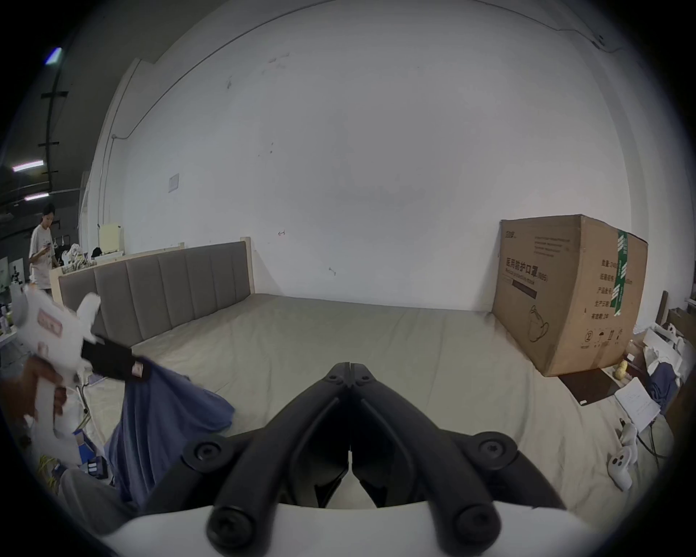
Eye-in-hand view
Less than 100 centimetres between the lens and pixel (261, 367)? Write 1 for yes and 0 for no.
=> 1
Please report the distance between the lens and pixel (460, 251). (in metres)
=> 0.970 metres
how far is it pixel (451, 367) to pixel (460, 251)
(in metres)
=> 0.656 metres
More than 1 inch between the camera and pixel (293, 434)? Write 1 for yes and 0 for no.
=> 1
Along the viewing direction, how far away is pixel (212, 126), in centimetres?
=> 118.9 centimetres
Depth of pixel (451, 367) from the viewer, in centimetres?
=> 53.9 centimetres
